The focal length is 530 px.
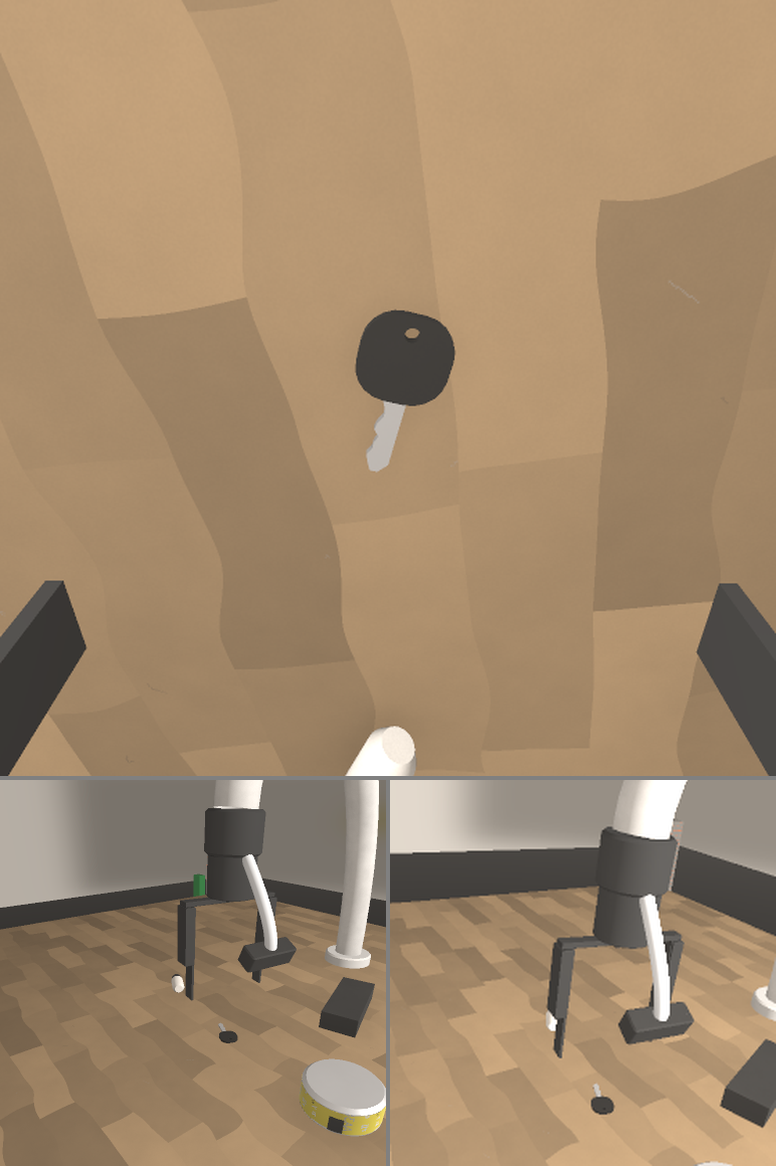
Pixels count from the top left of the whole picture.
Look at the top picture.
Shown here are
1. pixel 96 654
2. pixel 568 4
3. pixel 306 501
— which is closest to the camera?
pixel 568 4

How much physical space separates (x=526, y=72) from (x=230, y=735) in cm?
25.0

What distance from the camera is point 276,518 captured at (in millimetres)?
169

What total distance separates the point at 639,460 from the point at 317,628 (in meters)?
0.122

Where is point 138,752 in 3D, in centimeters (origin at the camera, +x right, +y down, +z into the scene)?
(-10.3, 15.1, 22.1)

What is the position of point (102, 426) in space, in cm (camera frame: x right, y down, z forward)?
(-8.3, 1.1, 15.4)

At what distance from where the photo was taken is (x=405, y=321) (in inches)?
5.39

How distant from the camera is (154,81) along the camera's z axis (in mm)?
117

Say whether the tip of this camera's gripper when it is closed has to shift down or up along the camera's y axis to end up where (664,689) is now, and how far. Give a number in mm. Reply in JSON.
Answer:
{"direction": "down", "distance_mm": 76}

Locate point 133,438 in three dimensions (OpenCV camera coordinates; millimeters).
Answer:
(-74, 15, 156)

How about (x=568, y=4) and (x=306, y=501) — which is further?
(x=306, y=501)

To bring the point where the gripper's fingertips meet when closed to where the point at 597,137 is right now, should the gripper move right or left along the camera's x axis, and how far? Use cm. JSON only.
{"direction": "right", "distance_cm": 4.8}

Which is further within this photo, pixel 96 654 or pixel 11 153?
pixel 96 654

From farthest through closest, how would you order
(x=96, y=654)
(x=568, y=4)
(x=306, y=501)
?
(x=96, y=654) → (x=306, y=501) → (x=568, y=4)

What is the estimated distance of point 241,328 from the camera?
0.464 feet

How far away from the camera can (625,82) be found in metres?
0.117

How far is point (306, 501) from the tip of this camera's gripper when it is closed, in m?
0.077

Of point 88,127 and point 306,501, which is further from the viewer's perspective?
point 306,501

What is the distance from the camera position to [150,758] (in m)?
0.224

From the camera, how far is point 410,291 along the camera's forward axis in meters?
0.137

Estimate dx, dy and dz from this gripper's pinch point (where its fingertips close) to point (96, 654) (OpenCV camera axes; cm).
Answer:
(-10.7, 5.8, 10.3)

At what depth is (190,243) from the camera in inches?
5.19

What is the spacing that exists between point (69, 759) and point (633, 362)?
0.886 feet

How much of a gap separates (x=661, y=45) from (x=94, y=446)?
17.5cm

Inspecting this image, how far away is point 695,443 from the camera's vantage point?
157mm

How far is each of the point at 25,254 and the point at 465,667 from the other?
0.634ft

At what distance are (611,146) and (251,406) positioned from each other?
4.42 inches
